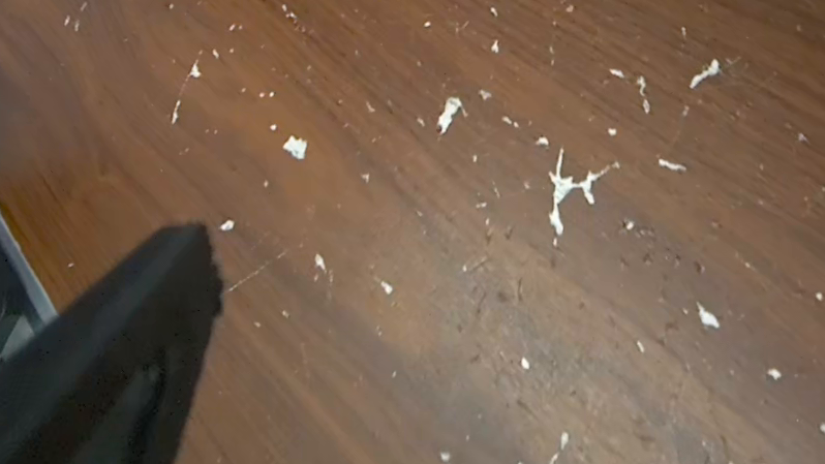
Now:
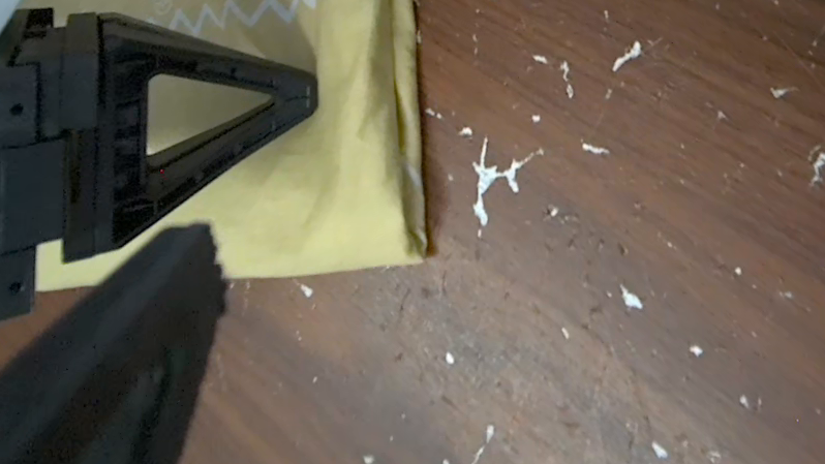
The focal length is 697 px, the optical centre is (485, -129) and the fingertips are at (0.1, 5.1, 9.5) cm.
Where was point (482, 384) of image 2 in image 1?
[557, 391]
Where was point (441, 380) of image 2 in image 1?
[517, 384]
